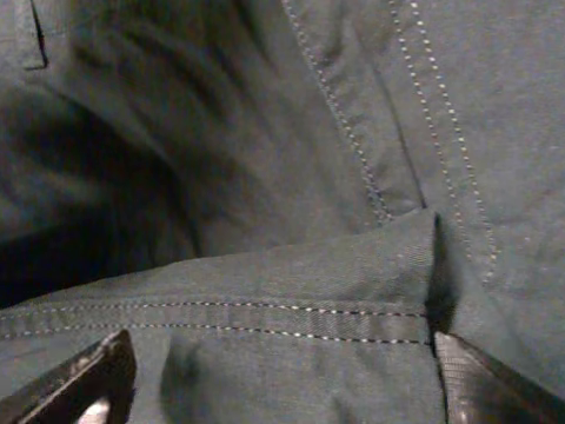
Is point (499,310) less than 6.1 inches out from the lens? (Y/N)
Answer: Y
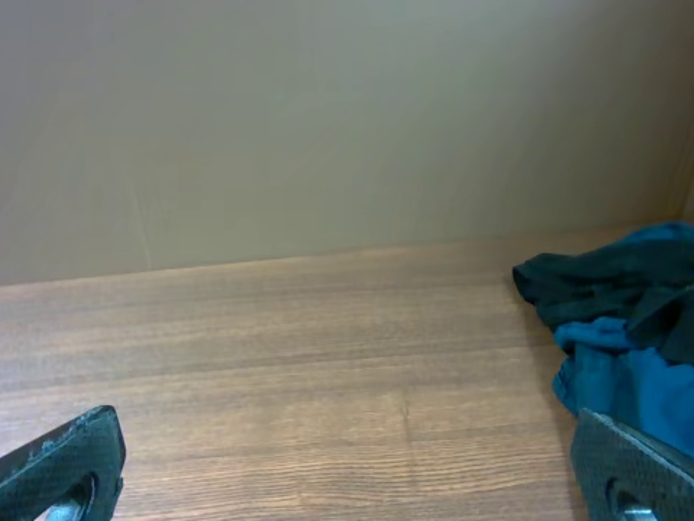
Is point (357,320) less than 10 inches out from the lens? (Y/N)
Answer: N
